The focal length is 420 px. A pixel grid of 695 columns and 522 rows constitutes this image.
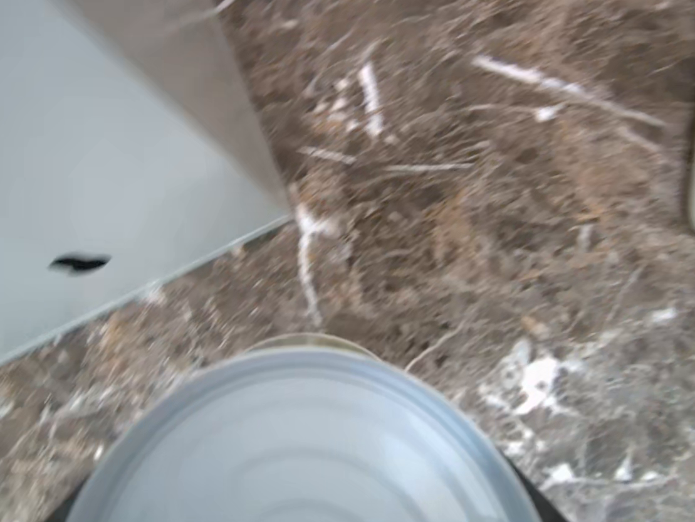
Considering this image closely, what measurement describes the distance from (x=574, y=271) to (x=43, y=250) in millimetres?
210

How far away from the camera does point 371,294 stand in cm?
20.4

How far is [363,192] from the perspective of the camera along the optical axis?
0.211 meters

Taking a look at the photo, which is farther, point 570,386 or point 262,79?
point 262,79

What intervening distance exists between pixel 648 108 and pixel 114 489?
23.6 cm

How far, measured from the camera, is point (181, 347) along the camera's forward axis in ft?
0.702

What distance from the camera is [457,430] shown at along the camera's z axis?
73mm

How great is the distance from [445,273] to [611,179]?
81 mm

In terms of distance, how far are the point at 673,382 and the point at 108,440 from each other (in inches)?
10.14

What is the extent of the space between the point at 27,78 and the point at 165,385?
0.171 meters

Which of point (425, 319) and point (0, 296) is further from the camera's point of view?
point (425, 319)

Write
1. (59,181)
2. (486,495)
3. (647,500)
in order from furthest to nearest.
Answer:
(647,500), (59,181), (486,495)

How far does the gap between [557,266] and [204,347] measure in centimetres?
17.0

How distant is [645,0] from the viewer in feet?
0.668

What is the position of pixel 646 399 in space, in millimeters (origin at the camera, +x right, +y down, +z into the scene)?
(118, 51, 186)

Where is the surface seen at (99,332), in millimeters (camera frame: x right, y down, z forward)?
(-137, 37, 222)

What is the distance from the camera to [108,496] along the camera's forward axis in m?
0.066

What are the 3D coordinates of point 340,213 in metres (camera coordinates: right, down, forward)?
(-0.004, -0.023, 0.211)

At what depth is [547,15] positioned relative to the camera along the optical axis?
209mm

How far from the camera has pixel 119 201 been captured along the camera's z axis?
12.6 cm

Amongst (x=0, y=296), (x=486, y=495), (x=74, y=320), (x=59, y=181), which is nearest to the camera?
(x=486, y=495)

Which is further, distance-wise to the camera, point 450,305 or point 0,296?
point 450,305

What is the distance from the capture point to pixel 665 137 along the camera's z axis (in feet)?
0.642
